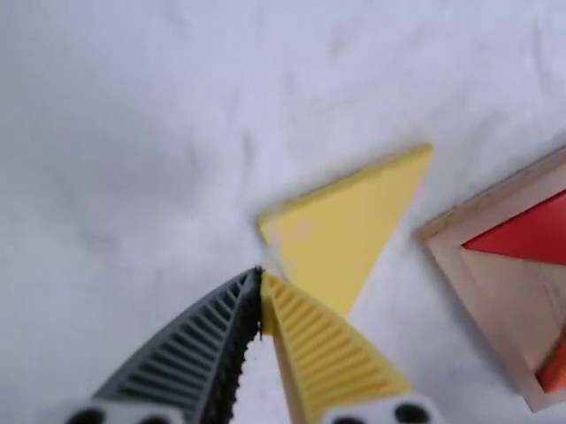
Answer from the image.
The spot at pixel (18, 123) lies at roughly 142mm from the camera.
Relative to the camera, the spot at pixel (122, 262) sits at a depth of 169mm.
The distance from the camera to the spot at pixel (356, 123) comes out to 140mm.
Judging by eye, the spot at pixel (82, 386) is 202mm from the camera.
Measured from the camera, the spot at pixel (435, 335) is 183mm away.
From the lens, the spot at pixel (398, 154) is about 144mm away.
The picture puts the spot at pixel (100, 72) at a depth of 134mm.
